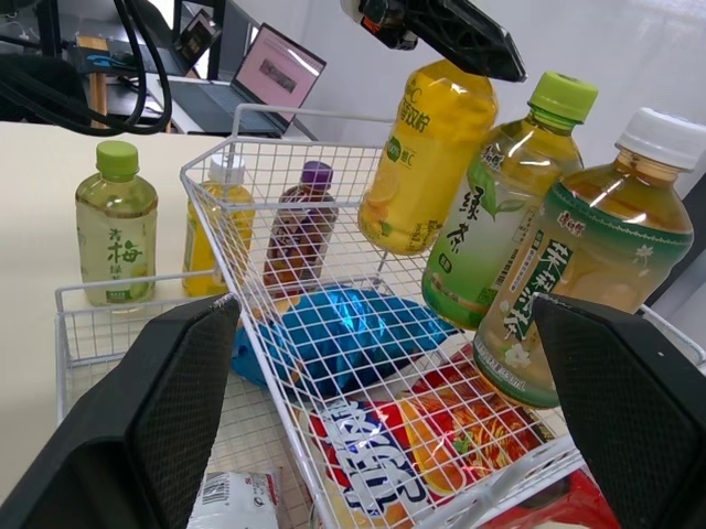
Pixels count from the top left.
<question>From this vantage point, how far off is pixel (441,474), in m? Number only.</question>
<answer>0.25</answer>
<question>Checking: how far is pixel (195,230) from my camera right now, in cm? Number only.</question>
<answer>38</answer>
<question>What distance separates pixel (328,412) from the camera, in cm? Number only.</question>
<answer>28</answer>
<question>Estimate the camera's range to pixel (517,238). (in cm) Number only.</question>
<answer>22</answer>
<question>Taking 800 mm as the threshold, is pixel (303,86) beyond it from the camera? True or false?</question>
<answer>True</answer>
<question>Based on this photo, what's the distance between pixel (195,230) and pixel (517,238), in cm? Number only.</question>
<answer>27</answer>
